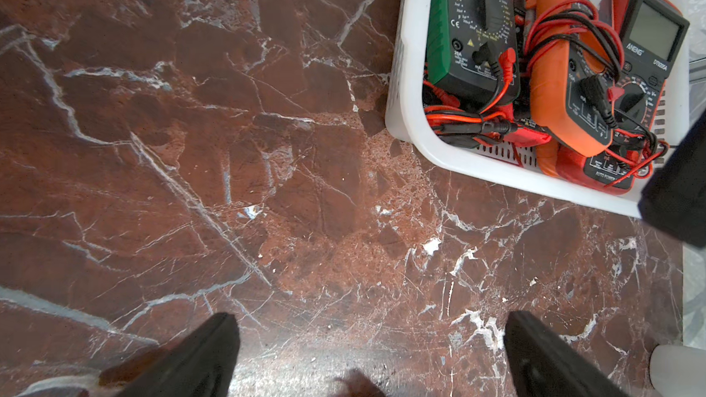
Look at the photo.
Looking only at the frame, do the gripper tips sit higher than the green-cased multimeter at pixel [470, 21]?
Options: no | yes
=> no
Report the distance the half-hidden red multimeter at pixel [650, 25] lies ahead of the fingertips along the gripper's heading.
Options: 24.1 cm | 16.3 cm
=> 24.1 cm
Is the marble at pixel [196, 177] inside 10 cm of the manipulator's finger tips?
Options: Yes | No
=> No
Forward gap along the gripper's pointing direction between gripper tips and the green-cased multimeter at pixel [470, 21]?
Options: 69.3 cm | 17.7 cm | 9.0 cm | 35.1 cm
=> 17.7 cm
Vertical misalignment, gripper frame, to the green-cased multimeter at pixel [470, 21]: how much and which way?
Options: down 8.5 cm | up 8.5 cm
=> up 8.5 cm
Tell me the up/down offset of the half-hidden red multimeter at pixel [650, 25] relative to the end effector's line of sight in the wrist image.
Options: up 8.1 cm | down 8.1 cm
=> up 8.1 cm
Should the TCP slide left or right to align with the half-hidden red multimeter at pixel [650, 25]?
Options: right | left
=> right
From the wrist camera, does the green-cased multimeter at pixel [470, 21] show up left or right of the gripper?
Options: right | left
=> right
